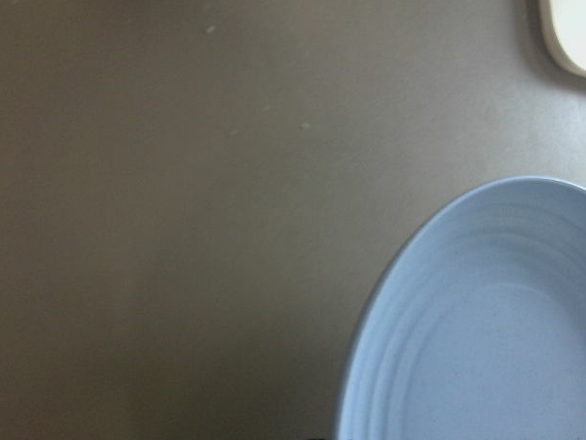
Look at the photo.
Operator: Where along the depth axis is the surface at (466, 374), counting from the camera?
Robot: 19 cm.
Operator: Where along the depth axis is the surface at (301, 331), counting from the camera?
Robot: 23 cm.
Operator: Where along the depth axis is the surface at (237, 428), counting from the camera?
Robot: 21 cm.
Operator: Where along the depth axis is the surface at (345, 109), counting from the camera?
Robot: 27 cm.
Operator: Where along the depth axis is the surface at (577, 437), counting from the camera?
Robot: 21 cm.
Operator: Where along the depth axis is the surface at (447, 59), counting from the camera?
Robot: 31 cm.
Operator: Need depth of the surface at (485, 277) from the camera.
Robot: 20 cm.
